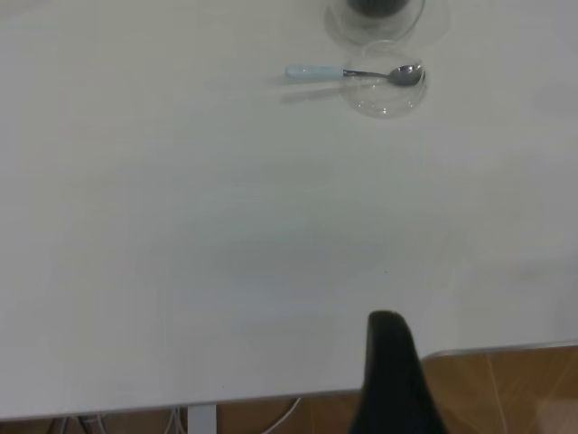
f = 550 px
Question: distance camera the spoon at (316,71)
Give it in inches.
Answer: 22.7 in

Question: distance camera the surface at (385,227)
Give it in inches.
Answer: 19.9 in

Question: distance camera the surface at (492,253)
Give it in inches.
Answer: 19.4 in

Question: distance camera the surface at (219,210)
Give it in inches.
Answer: 20.3 in

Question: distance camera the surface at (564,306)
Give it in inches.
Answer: 18.5 in

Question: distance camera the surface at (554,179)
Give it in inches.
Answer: 20.5 in

